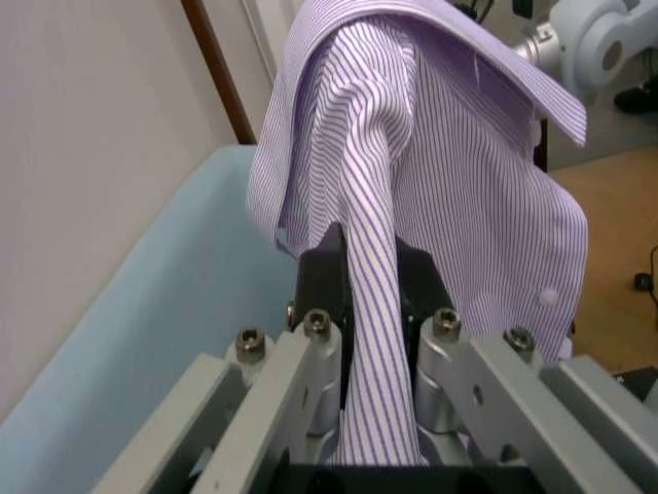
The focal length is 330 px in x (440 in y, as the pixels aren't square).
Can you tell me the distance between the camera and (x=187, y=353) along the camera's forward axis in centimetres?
64.5

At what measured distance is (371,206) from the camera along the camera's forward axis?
123 millimetres

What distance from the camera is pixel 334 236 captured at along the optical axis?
0.440ft
